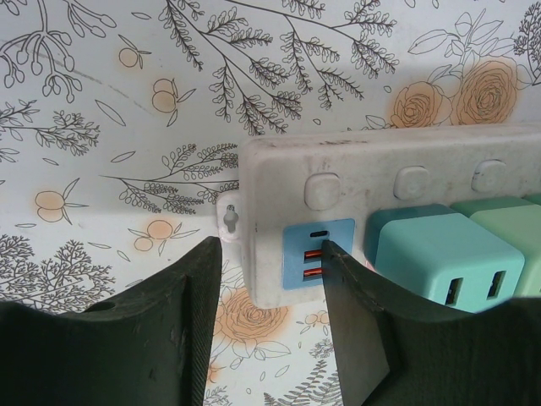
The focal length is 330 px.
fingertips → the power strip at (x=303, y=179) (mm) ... 35
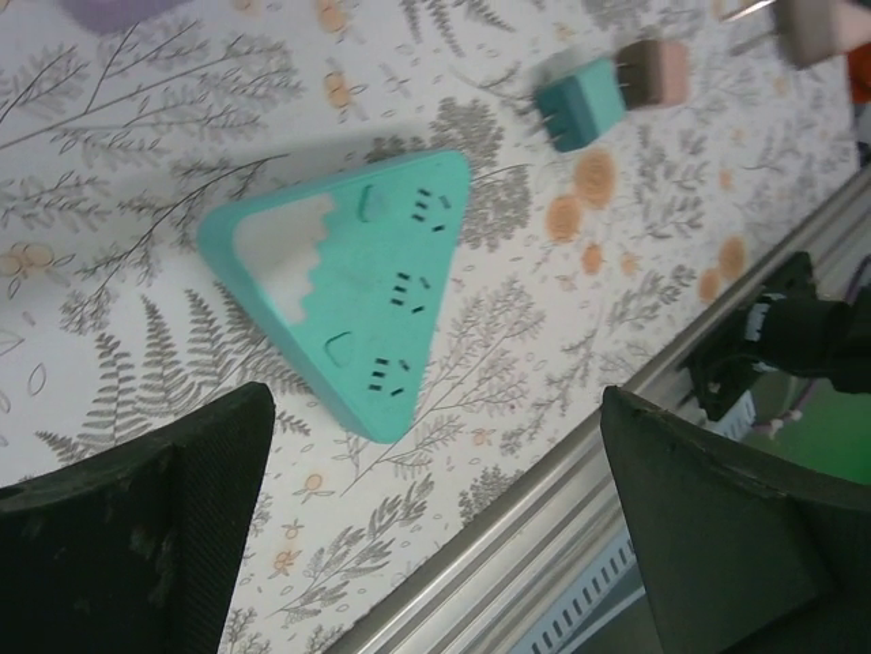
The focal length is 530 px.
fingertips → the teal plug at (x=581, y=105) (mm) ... 242
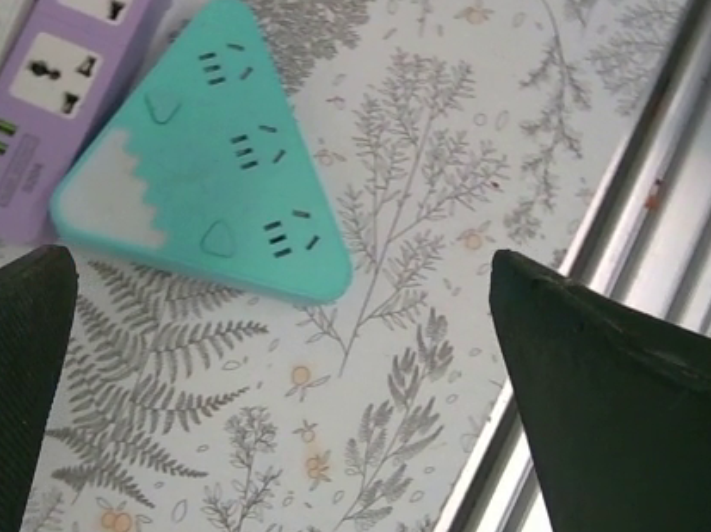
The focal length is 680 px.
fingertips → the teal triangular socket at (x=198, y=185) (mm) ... 152
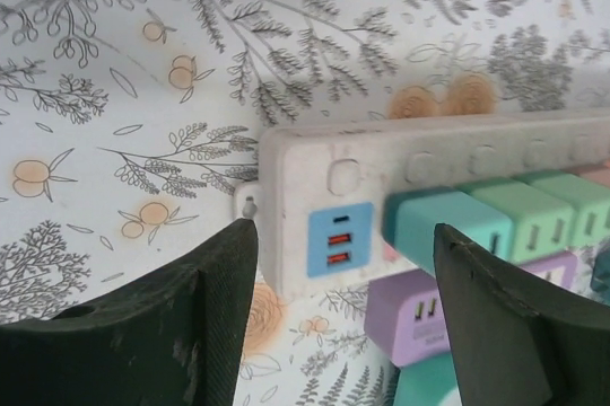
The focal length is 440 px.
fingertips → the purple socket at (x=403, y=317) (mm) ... 119
